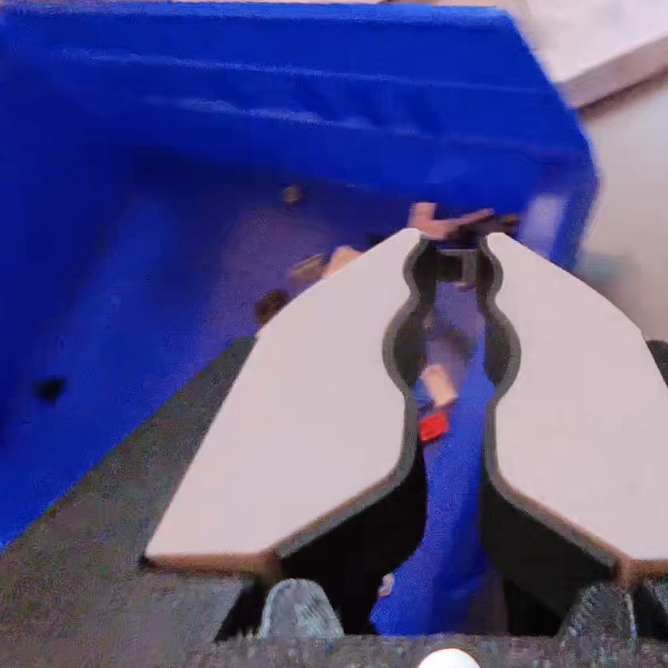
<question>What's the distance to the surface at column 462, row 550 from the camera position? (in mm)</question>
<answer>165mm</answer>
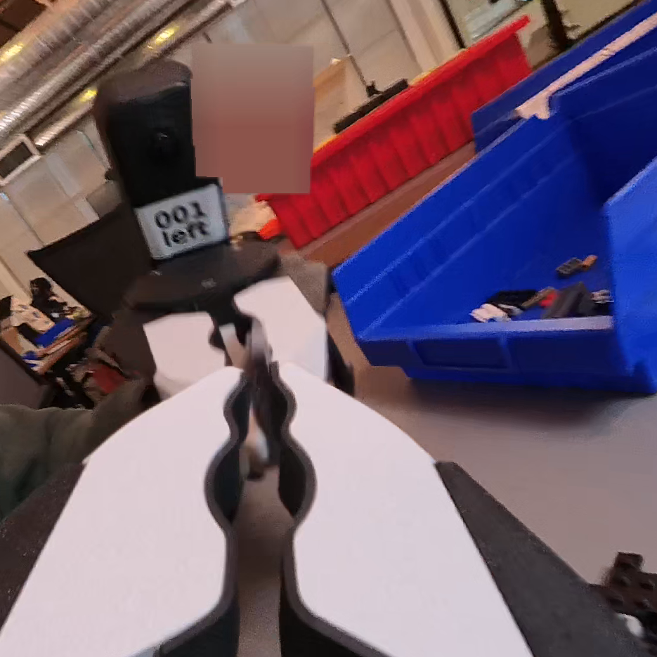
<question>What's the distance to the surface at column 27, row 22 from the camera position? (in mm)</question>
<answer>5115mm</answer>
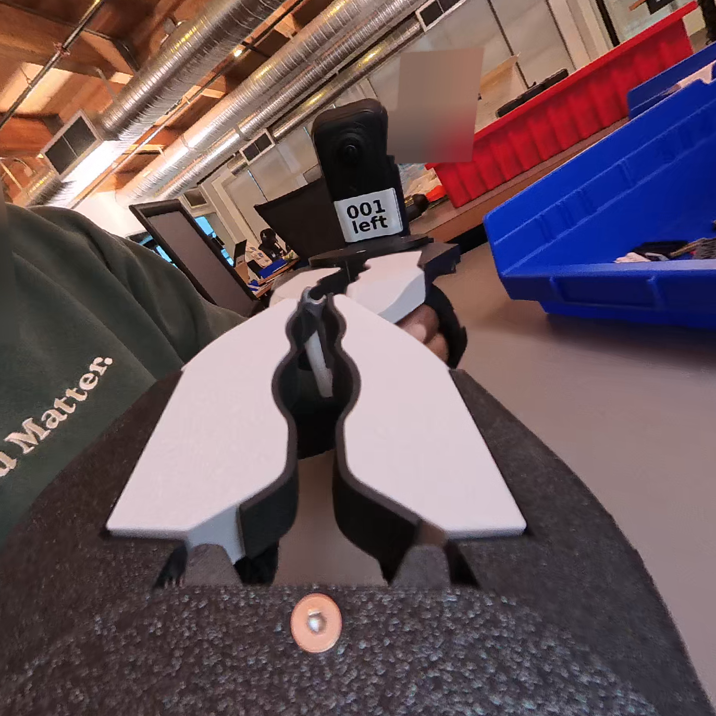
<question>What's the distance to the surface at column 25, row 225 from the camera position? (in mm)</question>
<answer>303mm</answer>
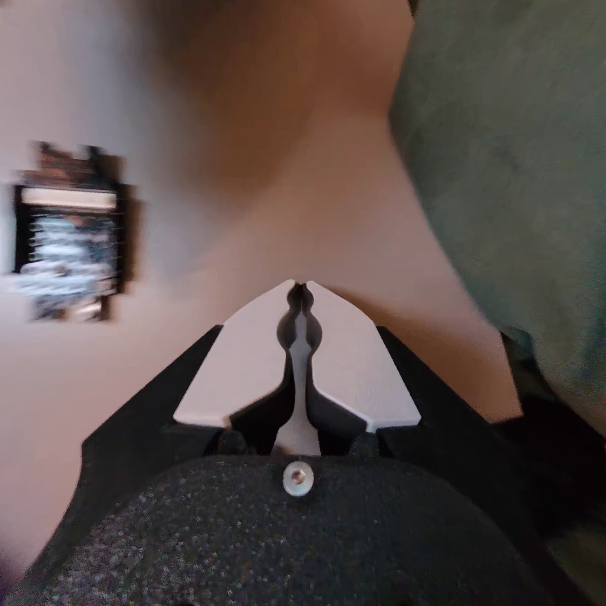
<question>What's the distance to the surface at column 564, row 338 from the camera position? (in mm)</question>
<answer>125mm</answer>
